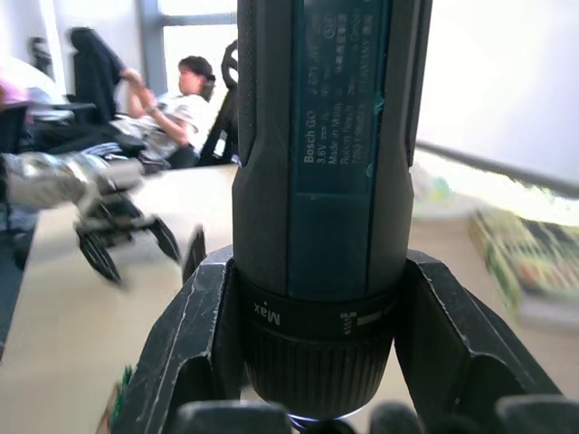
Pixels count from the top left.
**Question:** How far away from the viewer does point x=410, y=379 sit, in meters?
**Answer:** 0.077 meters

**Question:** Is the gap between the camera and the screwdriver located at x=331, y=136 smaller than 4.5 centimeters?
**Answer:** no

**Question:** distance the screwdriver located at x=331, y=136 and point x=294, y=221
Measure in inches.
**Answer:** 0.6 inches

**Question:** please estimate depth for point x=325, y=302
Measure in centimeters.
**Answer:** 6.8 centimeters

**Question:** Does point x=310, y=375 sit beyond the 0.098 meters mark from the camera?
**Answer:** no

